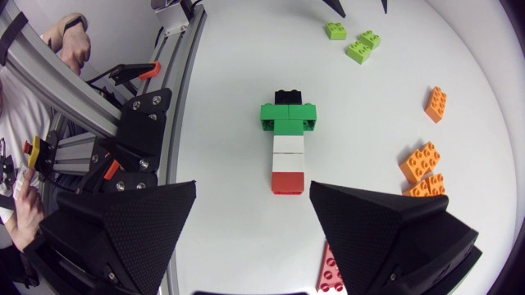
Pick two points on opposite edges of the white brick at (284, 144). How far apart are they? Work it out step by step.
True size ≈ 3.1 cm
Endpoints: (273, 144), (303, 144)
Apparent size = 303 - 273 = 30 px
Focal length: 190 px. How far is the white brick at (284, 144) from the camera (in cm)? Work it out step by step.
Depth = focal length × true size / apparent size = 190 × 3.1 / 30 = 19.6 cm
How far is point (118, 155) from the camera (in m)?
0.17
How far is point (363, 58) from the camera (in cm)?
24.3
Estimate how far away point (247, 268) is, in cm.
17.3
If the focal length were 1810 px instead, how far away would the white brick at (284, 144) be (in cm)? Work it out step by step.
Depth = focal length × true size / apparent size = 1810 × 3.1 / 30 = 187.0 cm
